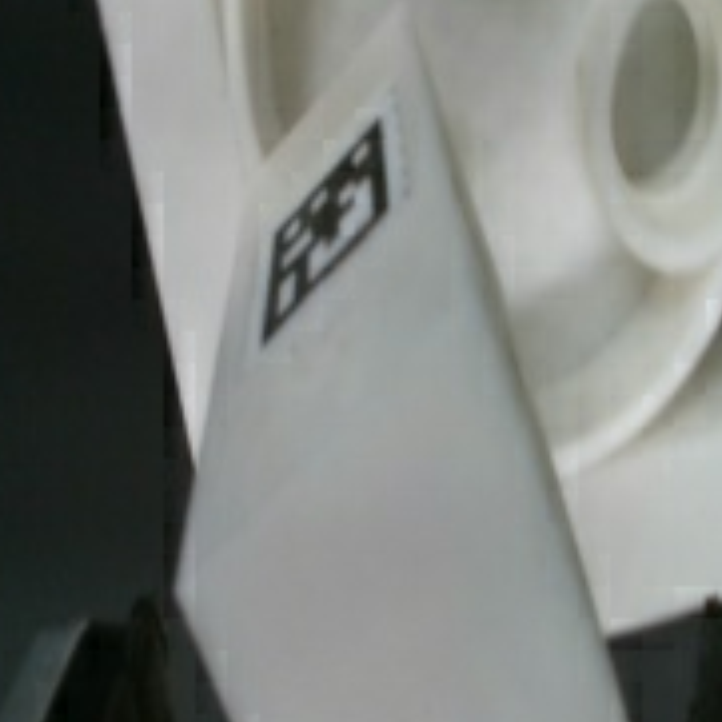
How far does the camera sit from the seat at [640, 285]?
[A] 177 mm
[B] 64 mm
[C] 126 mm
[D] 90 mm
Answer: C
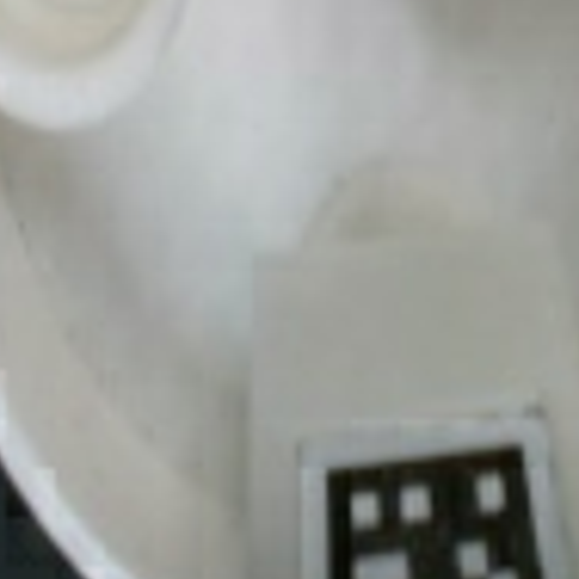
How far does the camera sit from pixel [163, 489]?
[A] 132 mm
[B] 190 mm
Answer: A
